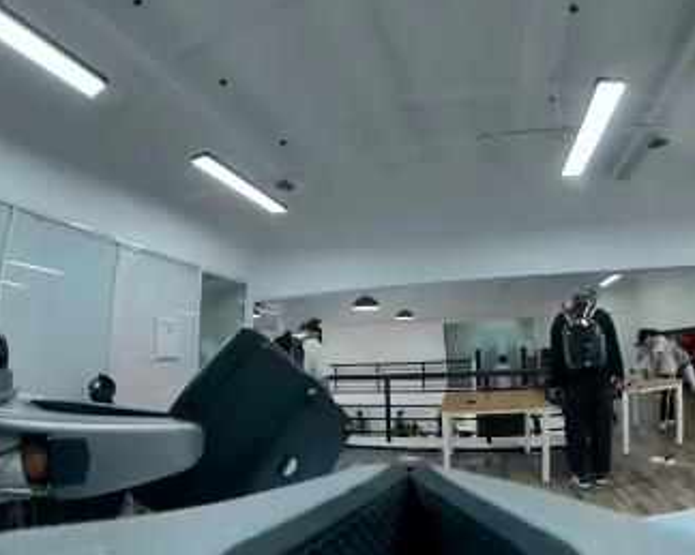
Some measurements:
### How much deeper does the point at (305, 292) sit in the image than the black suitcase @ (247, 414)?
about 432 centimeters

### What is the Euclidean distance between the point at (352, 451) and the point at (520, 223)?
about 352 centimeters

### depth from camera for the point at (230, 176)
about 278 centimeters

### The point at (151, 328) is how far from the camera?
about 323 centimeters

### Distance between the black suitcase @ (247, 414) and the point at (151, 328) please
about 367 centimeters

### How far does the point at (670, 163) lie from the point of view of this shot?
about 270 centimeters

